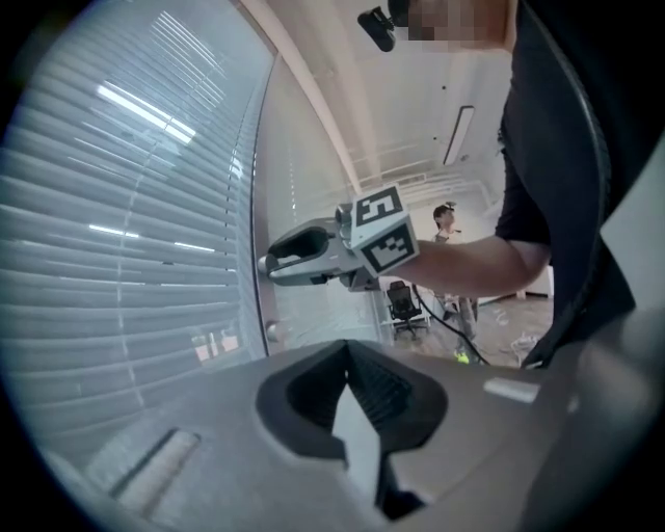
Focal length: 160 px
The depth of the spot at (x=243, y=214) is 22.3 cm.
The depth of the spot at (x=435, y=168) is 273.4 cm.
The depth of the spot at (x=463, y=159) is 241.8 cm.
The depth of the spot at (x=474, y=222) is 256.8 cm.
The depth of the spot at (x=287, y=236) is 22.5 cm.
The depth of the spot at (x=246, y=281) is 20.3 cm.
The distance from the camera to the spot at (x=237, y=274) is 20.0 cm.
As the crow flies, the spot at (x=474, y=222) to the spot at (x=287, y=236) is 380.0 cm.
